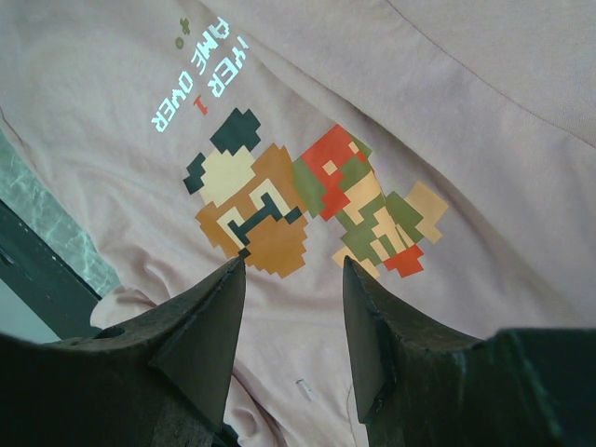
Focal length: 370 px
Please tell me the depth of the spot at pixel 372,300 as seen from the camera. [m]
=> 0.098 meters
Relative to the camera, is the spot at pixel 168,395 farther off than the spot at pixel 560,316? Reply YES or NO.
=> NO
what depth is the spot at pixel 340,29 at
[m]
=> 0.202 meters
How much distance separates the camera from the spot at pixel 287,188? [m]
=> 0.247 meters
